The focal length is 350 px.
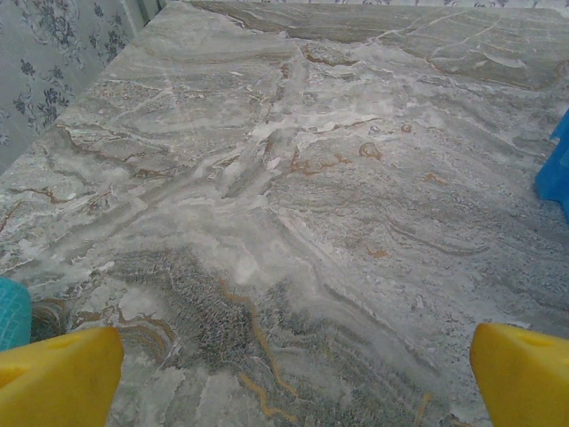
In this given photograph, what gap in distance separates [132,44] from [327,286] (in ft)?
1.008

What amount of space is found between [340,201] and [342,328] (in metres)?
0.073

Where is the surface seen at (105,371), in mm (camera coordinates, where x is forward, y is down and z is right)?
(87, 40, -46)

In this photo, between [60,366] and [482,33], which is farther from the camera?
[482,33]

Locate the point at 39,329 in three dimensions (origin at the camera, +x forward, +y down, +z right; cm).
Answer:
(16.0, 5.4, -11.6)

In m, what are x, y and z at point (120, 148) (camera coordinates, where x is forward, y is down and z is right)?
(0.238, -0.045, -0.115)

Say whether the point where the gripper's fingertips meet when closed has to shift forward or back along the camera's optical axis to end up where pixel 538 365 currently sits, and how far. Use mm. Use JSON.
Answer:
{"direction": "back", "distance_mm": 25}

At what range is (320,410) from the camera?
0.134 m

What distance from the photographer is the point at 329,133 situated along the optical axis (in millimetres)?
233

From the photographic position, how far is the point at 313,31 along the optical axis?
32.6 centimetres

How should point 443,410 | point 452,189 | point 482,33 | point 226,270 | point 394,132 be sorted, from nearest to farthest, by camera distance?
point 443,410 < point 226,270 < point 452,189 < point 394,132 < point 482,33

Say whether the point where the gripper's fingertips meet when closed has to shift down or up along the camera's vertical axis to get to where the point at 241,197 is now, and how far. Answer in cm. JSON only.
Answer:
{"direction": "up", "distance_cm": 4.4}

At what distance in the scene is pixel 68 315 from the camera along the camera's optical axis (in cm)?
16.4

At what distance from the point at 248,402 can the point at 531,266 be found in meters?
0.144

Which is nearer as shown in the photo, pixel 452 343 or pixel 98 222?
pixel 452 343

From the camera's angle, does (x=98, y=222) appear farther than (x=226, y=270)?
Yes

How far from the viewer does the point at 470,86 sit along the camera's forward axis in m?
0.257

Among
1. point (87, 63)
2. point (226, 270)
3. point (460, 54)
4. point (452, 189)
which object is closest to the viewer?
point (226, 270)

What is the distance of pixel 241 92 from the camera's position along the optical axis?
0.271 meters

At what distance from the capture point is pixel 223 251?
7.14 inches

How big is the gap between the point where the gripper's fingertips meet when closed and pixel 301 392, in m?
0.058

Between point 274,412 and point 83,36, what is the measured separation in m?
0.391

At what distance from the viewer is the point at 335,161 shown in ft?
0.712

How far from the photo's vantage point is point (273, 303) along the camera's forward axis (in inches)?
6.38

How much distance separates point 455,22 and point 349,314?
0.306 m

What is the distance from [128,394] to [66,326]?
48 millimetres

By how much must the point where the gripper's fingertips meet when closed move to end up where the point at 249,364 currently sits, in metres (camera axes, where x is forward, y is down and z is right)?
(0.053, 0.028, -0.018)
